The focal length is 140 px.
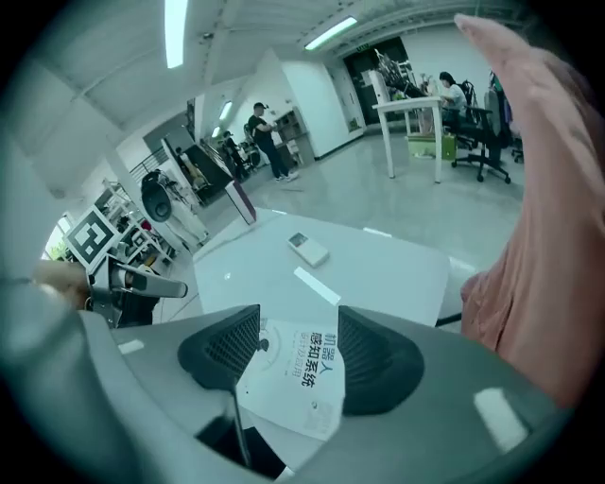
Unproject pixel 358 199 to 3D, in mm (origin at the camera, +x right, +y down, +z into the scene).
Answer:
(571, -352, 1310)

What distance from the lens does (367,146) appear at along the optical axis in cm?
266.0

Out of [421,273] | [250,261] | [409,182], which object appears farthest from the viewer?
[409,182]

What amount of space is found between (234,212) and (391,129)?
458.3cm

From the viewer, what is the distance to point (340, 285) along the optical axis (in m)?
0.30

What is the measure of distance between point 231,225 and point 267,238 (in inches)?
16.27

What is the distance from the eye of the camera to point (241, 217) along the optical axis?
856mm

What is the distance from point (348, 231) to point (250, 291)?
338 millimetres

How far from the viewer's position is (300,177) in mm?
2574

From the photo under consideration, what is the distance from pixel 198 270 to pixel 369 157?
2.70 meters

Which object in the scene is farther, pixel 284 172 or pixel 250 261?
pixel 284 172

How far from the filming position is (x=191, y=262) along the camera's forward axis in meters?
1.78

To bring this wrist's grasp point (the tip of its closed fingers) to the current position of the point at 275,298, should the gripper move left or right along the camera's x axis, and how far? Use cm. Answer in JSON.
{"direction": "left", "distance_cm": 5.4}

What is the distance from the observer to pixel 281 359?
223 mm

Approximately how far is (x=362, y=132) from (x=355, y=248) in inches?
197.08

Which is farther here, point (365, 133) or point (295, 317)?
point (365, 133)

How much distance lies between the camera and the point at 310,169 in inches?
107.53

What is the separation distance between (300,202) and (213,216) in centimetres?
229.5

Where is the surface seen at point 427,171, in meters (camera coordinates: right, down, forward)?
(1.418, -0.717, 1.195)

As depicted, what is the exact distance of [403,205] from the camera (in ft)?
3.30

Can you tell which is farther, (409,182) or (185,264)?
(185,264)

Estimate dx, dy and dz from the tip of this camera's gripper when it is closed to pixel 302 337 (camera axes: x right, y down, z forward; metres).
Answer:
(0.011, 0.144, 0.139)

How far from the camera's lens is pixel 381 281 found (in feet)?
0.87

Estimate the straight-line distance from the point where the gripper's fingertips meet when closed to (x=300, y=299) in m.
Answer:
0.23

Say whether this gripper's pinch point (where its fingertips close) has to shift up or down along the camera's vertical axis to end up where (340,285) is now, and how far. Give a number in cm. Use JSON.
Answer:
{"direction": "down", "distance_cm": 5.6}

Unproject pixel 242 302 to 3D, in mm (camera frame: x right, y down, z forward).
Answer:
(-162, 189, 367)

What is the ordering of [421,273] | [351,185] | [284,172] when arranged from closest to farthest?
[421,273], [351,185], [284,172]
